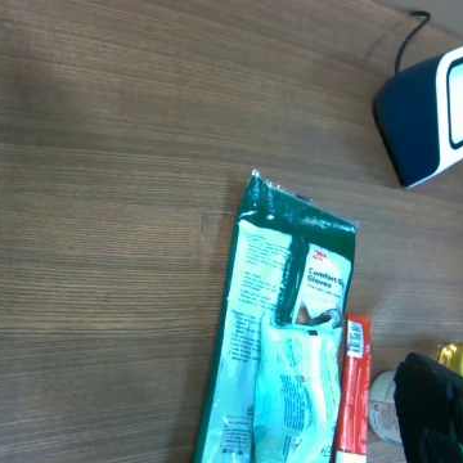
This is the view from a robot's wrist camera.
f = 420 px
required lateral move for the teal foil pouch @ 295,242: right
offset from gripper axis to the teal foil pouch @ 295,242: right by 10.1 centimetres / down by 9.9 centimetres
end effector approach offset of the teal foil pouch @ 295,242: 25.9 centimetres
